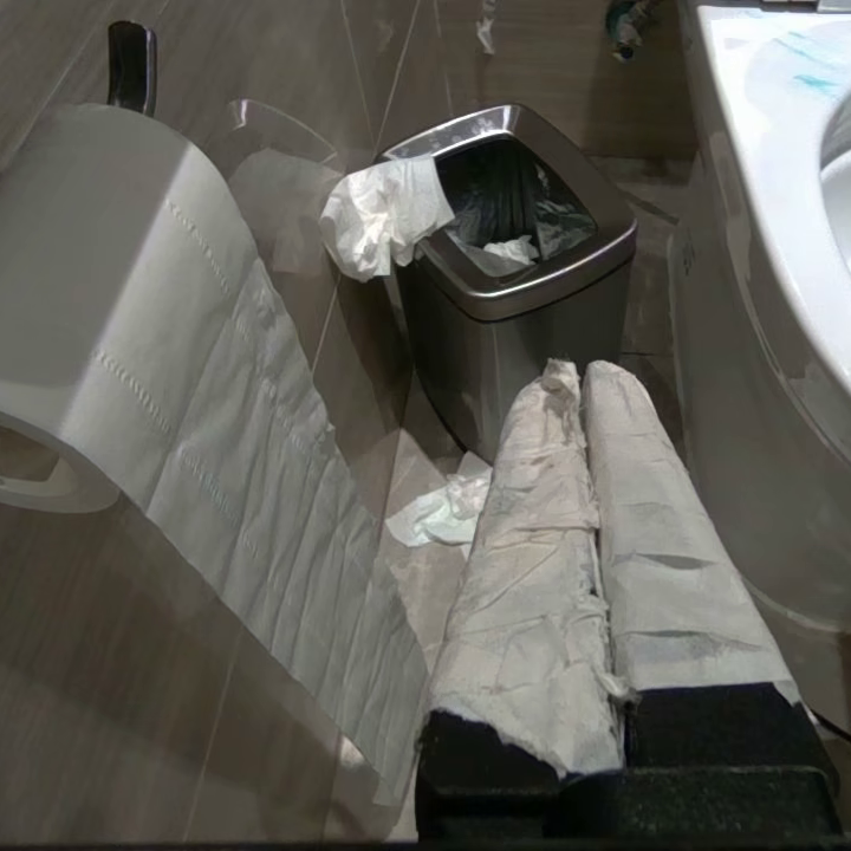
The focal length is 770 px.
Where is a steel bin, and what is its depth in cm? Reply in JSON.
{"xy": [515, 285], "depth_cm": 62.8}
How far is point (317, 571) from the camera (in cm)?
36.6
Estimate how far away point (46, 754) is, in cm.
32.2
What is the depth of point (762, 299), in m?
0.486
